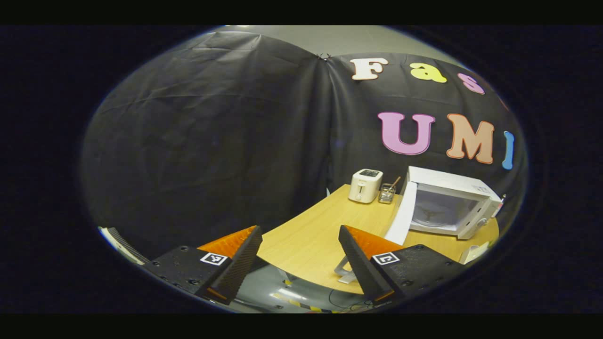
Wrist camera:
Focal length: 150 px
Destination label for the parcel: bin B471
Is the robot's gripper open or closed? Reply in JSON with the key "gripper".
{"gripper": "open"}
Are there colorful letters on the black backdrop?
Yes, there are.
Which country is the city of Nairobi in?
Kenya
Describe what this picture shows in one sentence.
A fisheye view past two black and orange gripper fingers shows a wooden table with a white toaster and a white microwave-like appliance, in front of black sheeting decorated with colorful letters.
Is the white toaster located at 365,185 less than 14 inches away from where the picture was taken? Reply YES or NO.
NO.
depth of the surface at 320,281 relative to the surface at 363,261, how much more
7.0 inches.
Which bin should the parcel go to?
Bin B471
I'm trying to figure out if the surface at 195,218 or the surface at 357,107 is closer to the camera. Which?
The surface at 195,218.
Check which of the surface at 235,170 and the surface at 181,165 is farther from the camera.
The surface at 235,170.
